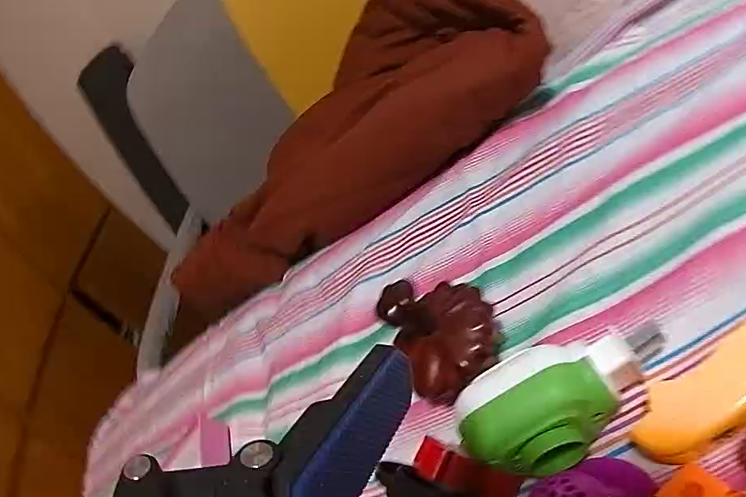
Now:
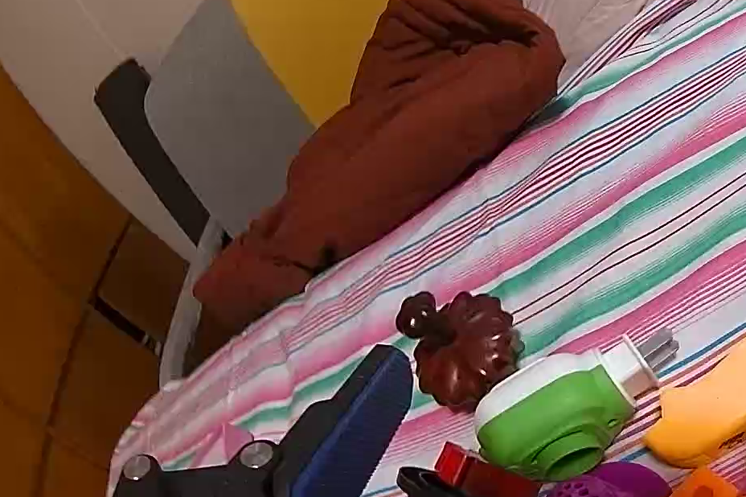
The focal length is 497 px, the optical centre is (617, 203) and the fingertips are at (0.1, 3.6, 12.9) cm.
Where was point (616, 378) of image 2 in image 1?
[602, 371]
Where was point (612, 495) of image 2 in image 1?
[598, 492]
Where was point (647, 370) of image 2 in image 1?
[633, 363]
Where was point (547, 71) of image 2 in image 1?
[532, 60]
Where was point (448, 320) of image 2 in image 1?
[428, 310]
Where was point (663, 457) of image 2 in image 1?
[650, 452]
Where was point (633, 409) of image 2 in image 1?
[619, 403]
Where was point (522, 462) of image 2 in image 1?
[505, 456]
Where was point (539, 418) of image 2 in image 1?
[522, 411]
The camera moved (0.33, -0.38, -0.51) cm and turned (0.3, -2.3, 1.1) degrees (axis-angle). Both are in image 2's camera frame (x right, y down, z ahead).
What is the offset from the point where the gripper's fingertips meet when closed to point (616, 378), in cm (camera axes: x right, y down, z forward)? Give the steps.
Match in image 1: (602, 371)
Lens distortion: too large to triangulate
Estimated depth: about 18.4 cm
Right of the camera: about 0.0 cm
Down from the camera: about 6.8 cm
From the fingertips = (right, down, depth) - fingertips = (0.0, 6.8, 18.4) - (0.1, 3.6, 12.9) = (-0.1, 3.2, 5.5) cm
Between the fingers? no
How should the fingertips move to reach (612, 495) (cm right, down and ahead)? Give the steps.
Match in image 1: (598, 492)
Lens distortion: too large to triangulate
Estimated depth: about 15.6 cm
Right of the camera: about -0.2 cm
Down from the camera: about 10.5 cm
From the fingertips = (right, down, depth) - fingertips = (-0.2, 10.5, 15.6) - (0.1, 3.6, 12.9) = (-0.3, 6.9, 2.7) cm
Between the fingers? no
